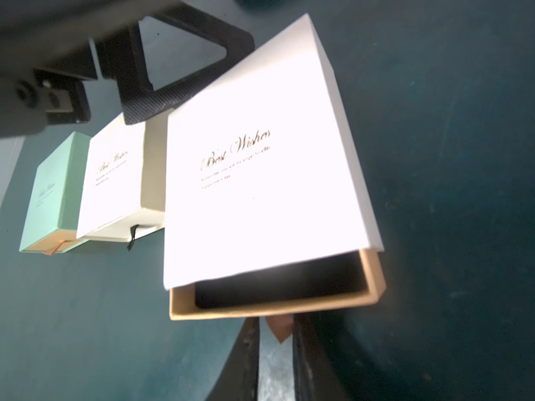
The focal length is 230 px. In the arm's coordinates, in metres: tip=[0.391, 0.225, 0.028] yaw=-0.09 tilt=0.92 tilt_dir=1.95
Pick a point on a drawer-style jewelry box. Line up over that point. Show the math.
Drawer-style jewelry box: pixel (256, 173)
Going straight down, the gripper lands at: (280, 327)
Gap right in the image ≈ 0.003 m
Gap up in the image ≈ 0.056 m
Image right, in the arm's axes = (cos(yaw), sin(yaw)) = (cos(-0.09), sin(-0.09)) = (0.996, -0.090)
Image up, in the arm's axes = (-sin(yaw), cos(yaw)) = (0.090, 0.996)
Move = gap right × image right + gap up × image up = 0.003 × (0.996, -0.090) + 0.056 × (0.090, 0.996) = (0.008, 0.056) m
New position = tip + move = (0.391, 0.225) + (0.008, 0.056) = (0.399, 0.281) m
Distance to move = √(0.008² + 0.056²) = 0.057 m
Lined up already (within 0.02 m)? 0.057 ≥ 0.02, so no
